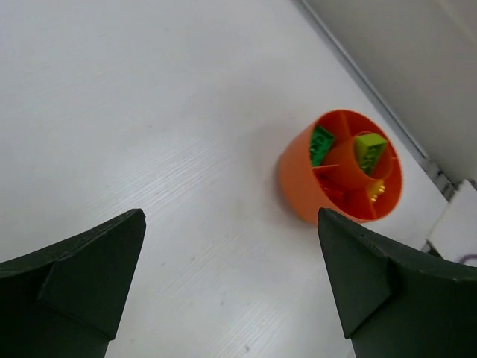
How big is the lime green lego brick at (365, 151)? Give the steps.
True size ~ 4.1 cm
Endpoints: (359, 164), (375, 133)
Size in the image = sqrt((375 - 359)**2 + (164 - 133)**2) = 35 px
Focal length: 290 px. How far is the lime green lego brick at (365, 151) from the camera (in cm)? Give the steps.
Depth = focal length * true size / size in the image = 290 * 4.1 / 35 = 34.0 cm
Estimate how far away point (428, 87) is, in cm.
54.9
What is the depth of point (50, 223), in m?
0.310
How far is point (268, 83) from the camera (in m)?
0.477
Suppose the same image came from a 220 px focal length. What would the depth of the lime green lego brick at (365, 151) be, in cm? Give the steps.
Depth = focal length * true size / size in the image = 220 * 4.1 / 35 = 25.8 cm
